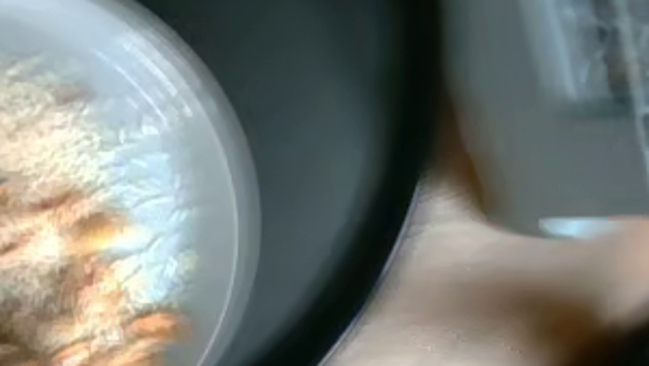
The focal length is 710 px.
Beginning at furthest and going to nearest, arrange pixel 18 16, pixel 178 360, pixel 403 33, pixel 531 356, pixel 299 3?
pixel 531 356 → pixel 403 33 → pixel 299 3 → pixel 178 360 → pixel 18 16

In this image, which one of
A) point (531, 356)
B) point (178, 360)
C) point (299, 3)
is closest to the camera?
point (178, 360)

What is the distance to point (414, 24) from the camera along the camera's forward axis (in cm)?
34.5

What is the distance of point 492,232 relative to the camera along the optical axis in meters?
0.381

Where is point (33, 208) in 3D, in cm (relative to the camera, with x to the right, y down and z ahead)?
(-10.8, 1.0, 26.3)

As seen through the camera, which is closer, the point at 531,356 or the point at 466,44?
the point at 466,44

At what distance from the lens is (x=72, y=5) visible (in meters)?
0.271

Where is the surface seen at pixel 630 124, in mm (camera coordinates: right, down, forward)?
(125, -23, 288)

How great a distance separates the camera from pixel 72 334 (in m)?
0.267

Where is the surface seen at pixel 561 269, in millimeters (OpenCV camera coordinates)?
(139, 51, 408)

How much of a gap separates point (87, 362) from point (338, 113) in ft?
0.506

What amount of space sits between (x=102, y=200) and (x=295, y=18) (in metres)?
0.115

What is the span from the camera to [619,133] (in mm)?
295

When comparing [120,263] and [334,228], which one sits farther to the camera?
[334,228]

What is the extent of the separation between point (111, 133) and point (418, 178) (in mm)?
149

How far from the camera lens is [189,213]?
0.294 metres

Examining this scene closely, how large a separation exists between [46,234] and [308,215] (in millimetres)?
115

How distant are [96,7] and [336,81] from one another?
10.8 centimetres

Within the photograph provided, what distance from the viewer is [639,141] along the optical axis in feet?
0.947

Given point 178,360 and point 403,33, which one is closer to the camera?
point 178,360

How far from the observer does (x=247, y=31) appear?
0.307 m

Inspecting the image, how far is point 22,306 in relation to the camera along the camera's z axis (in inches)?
10.17

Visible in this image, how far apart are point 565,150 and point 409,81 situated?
0.264 feet
